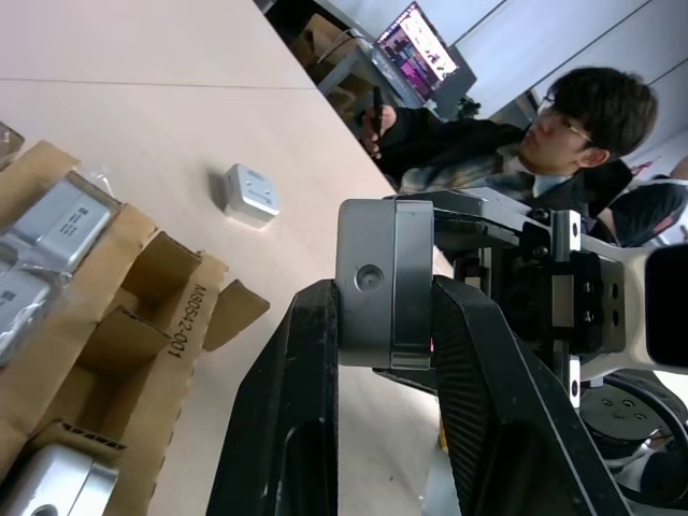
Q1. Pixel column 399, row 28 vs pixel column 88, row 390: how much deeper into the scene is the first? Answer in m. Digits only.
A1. 1.275

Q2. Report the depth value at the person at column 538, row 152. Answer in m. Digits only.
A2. 0.940

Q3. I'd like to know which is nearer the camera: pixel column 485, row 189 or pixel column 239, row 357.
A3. pixel column 485, row 189

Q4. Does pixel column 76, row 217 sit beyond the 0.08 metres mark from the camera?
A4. yep

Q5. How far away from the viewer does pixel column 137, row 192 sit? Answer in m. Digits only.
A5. 0.257

